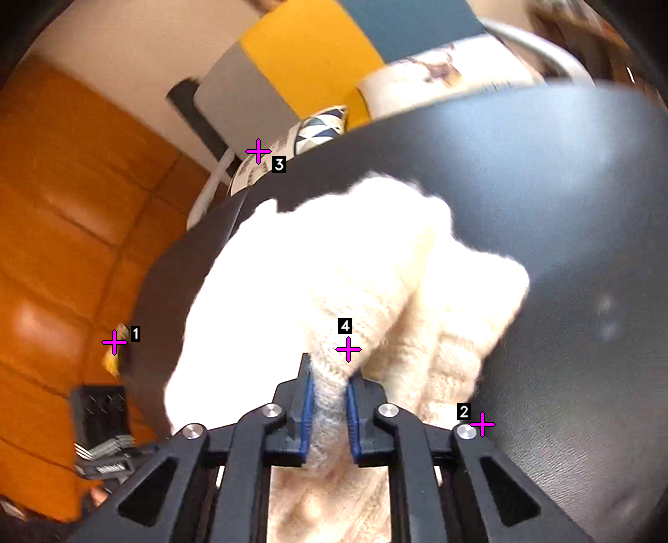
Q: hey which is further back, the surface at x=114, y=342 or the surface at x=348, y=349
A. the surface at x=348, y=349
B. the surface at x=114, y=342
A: B
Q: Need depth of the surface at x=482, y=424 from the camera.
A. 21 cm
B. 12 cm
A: B
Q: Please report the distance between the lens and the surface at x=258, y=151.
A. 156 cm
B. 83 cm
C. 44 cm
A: B
